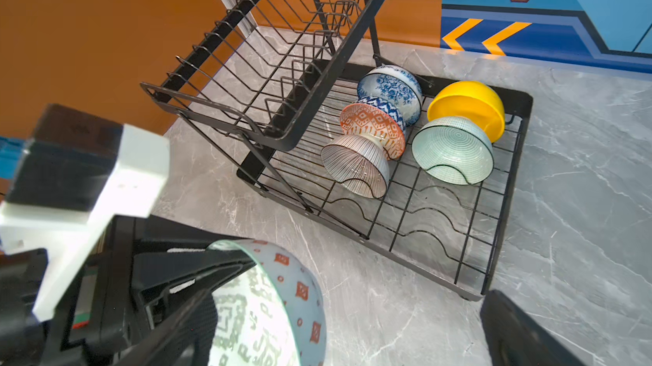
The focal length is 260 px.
which way to slide the rack near x=435, y=225 so it lines up with the gripper, left or right in the photo?
Answer:
Left
Identify the direction, left or right, in which the yellow bowl near x=469, y=99 must move to be horizontally centred in the picture.
Answer:
Left
In the image, is the yellow bowl near x=469, y=99 up or down from the rack near x=435, y=225?
Answer:
Up
Would going 50 cm forward take the gripper's fingertips beyond the rack near x=435, y=225? (Y/N)
Answer:
Y
